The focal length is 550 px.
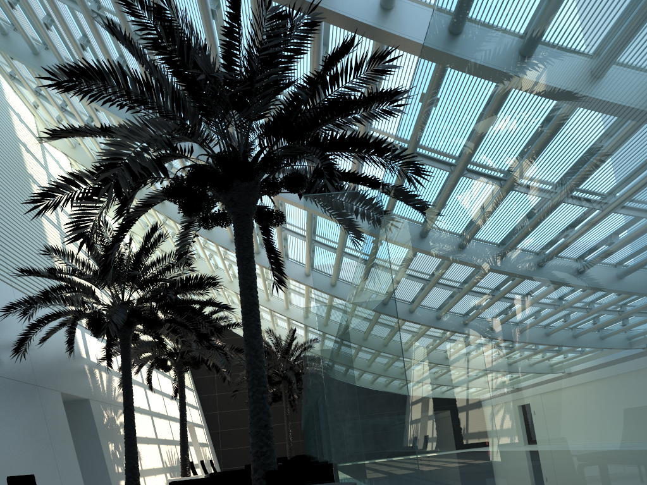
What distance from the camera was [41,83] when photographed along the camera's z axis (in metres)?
16.5

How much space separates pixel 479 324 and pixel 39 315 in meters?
14.7

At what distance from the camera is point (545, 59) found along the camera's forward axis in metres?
1.44

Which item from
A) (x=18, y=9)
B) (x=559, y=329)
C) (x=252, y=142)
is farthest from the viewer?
(x=18, y=9)

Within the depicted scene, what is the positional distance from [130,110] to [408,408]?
42.1 feet

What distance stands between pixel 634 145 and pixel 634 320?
0.33 meters

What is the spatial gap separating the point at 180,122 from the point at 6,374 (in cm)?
756

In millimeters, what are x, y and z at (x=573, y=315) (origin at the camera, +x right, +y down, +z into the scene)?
(601, 175, 1313)

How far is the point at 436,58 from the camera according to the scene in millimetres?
2345

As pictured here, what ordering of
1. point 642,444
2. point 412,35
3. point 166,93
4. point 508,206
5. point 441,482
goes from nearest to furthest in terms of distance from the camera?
point 642,444 → point 508,206 → point 441,482 → point 166,93 → point 412,35

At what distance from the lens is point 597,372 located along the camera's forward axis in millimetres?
1214

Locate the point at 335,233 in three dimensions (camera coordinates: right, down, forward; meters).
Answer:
(0.08, -0.06, 3.61)

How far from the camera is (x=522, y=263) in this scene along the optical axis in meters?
1.59

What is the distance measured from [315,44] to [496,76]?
301 inches

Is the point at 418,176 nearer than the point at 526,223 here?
No

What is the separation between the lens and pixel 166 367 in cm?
1766

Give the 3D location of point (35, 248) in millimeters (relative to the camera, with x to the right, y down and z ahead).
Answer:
(-8191, 178, 15905)

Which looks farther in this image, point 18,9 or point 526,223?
point 18,9

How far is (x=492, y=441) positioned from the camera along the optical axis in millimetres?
1868

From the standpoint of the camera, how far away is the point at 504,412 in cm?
176

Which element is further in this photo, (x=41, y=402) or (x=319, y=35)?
(x=41, y=402)

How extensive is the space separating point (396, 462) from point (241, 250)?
14.6ft

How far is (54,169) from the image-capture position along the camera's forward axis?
21.1 m
